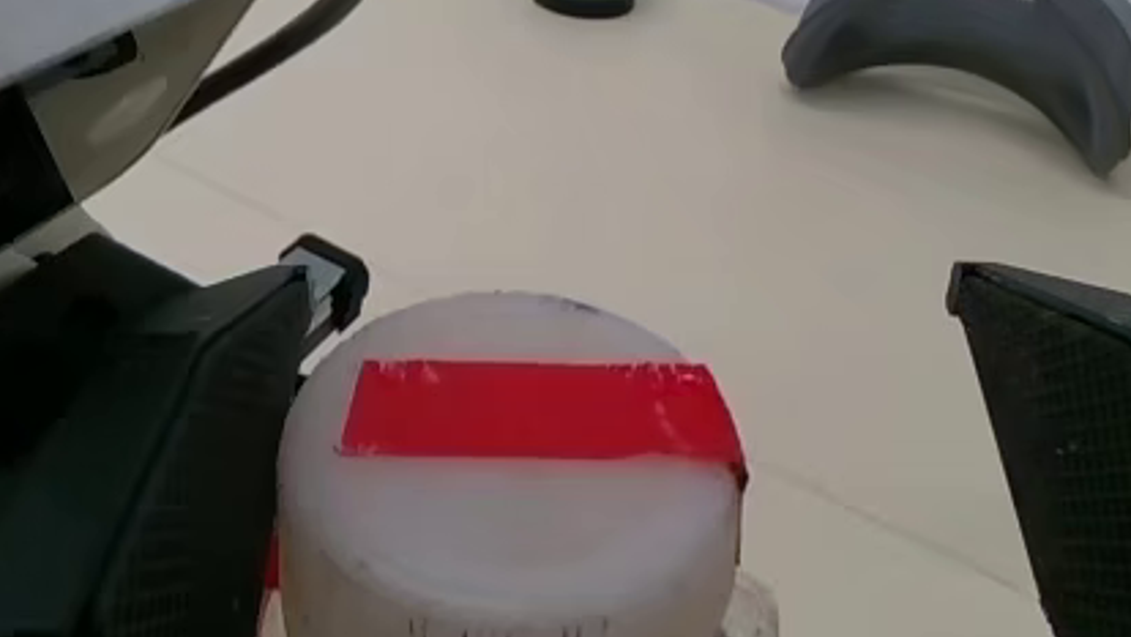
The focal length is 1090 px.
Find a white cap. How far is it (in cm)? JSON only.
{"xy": [504, 621], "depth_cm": 7.6}
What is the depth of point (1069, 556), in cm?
8.1
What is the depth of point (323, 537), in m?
0.081
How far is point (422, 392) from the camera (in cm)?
9.1
